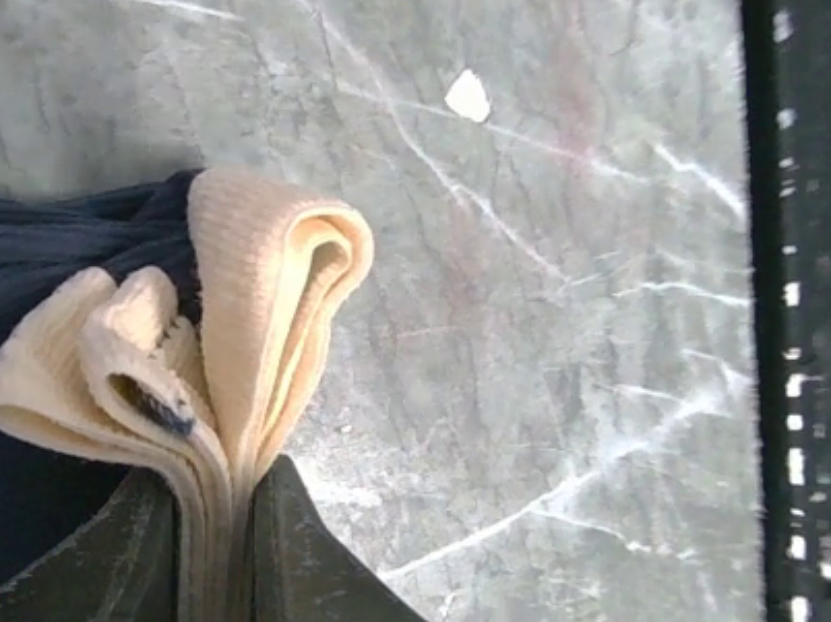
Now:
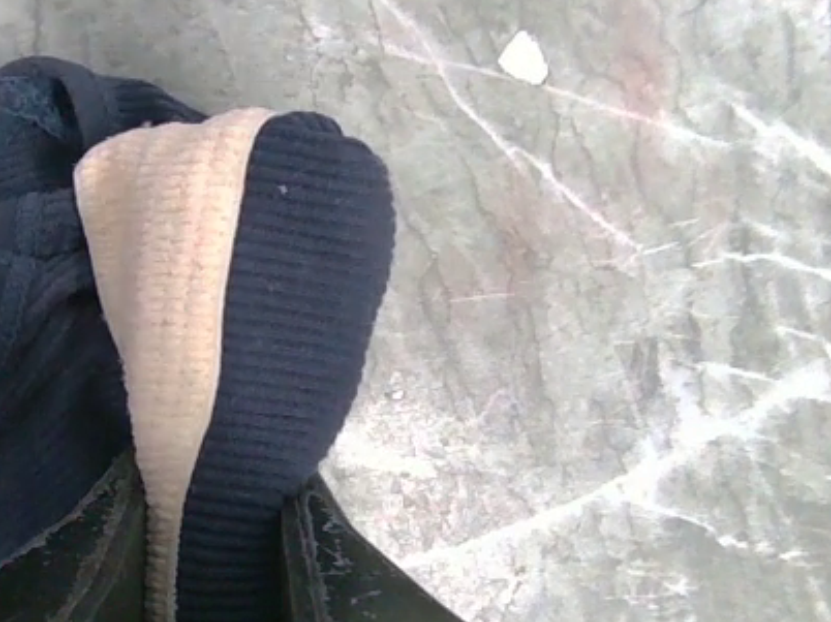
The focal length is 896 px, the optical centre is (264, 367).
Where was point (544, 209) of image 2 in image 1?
[484, 245]
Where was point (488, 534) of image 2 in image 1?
[427, 555]
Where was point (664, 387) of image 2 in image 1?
[585, 409]
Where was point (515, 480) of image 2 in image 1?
[453, 503]
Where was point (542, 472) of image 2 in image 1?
[477, 494]
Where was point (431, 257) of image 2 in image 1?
[379, 294]
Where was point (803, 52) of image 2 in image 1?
[712, 93]
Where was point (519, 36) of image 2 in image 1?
[465, 74]
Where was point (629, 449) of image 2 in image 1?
[553, 468]
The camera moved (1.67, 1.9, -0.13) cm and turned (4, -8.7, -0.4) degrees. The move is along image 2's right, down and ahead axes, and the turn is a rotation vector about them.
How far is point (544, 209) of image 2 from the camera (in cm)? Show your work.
In image 1: (484, 245)
Lens distortion: small
Corrected for the turn = (484, 245) rotated by (-4, 8.7, 0.4) degrees = (634, 306)
Disparity in y = 306 - 209 = 97 px
Pixels from centre = 306 - 367 = -61 px
Depth = (focal length * move down - pixels from centre * move ahead) / disparity = (896 * 1.9 - (-61) * (-0.13)) / 97 = (1702.4 - 7.93) / 97 = 1694.47 / 97 = 17.5 cm
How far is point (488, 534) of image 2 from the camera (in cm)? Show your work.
In image 1: (427, 555)
Lens distortion: small
Corrected for the turn = (427, 555) rotated by (-4, 8.7, 0.4) degrees = (575, 632)
Disparity in y = 632 - 534 = 98 px
Pixels from centre = 632 - 367 = 265 px
Depth = (focal length * move down - pixels from centre * move ahead) / disparity = (896 * 1.9 - 265 * (-0.13)) / 98 = (1702.4 - (-34.45)) / 98 = 1736.85 / 98 = 17.7 cm
